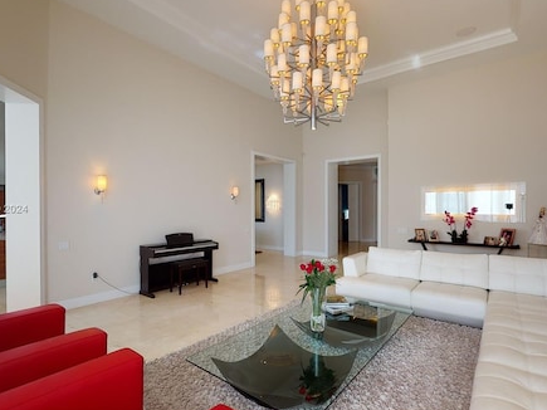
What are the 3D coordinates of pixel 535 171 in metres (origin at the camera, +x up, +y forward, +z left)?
(0.54, 5.16, -4.28)

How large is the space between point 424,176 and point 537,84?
2168mm

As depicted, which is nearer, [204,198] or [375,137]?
[204,198]

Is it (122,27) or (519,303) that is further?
(122,27)

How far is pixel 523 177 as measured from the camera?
5245 millimetres

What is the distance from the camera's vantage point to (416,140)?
6.22 metres

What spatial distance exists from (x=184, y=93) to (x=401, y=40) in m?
3.73

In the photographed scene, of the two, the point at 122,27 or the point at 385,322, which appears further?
the point at 122,27

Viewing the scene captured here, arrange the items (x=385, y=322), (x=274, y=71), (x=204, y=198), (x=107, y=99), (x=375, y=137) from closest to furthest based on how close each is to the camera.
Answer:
(x=385, y=322) < (x=274, y=71) < (x=107, y=99) < (x=204, y=198) < (x=375, y=137)

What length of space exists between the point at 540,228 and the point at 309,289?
4377mm

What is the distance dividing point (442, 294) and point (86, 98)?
5076 mm

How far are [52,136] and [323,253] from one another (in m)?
6.37

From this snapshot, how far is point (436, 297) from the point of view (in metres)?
3.40

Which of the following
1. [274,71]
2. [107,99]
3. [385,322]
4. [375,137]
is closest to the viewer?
[385,322]

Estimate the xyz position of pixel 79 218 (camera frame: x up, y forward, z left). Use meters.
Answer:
(-0.18, 4.16, 2.63)

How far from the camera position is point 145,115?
492 centimetres

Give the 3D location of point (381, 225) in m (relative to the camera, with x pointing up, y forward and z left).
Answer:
(-0.48, 7.10, -2.46)

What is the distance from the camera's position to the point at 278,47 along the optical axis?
3618mm

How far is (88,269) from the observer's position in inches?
166

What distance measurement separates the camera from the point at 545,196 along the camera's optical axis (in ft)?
16.7

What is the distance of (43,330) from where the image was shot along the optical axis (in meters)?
2.11

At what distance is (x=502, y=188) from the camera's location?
5.43m

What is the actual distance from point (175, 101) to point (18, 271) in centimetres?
339
